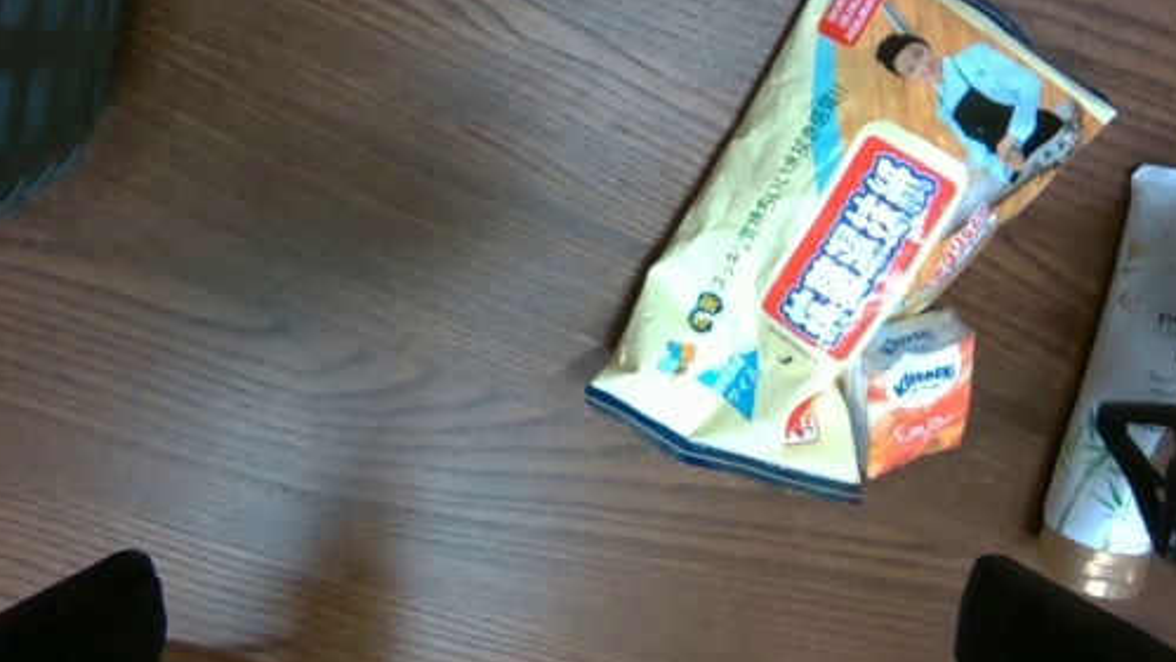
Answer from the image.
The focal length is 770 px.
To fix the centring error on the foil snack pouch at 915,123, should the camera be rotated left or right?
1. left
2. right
2. right

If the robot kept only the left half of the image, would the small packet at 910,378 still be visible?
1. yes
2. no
2. no

